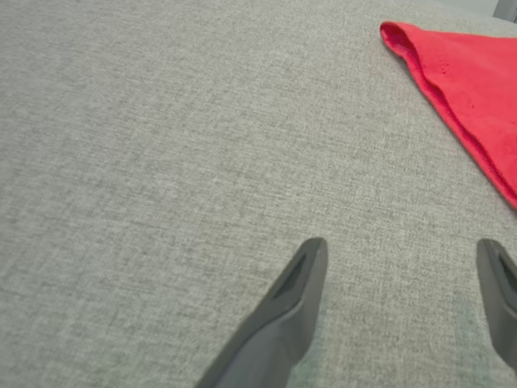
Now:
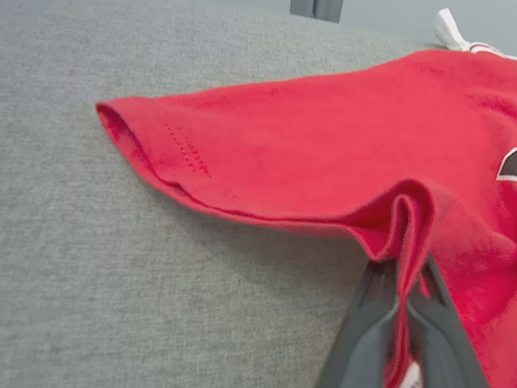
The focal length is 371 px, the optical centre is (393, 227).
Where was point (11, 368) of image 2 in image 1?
[403, 229]
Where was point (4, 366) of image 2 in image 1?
[399, 227]
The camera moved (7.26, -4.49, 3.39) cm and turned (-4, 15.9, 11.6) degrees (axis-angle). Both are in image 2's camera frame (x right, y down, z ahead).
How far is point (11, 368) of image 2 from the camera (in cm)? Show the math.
Match in image 1: (403, 229)
Lens distortion: too large to triangulate
Estimated depth ≈ 9.6 cm
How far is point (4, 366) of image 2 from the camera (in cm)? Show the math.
Match in image 1: (399, 227)
Lens distortion: too large to triangulate
Estimated depth ≈ 9.5 cm
